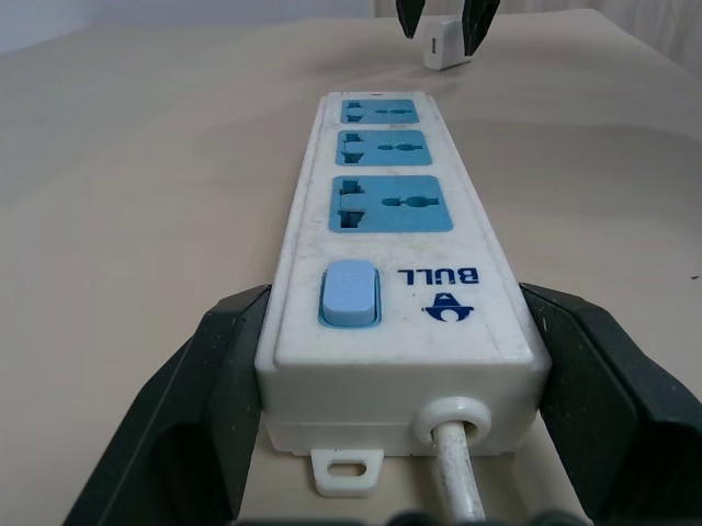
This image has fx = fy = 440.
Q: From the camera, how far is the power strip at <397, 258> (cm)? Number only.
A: 10.4
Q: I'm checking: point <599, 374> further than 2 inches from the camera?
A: yes
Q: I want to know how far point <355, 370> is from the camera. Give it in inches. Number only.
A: 3.2
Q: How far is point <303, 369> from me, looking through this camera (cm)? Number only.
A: 8.0
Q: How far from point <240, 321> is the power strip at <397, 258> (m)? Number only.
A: 0.041
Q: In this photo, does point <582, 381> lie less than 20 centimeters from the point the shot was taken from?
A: yes
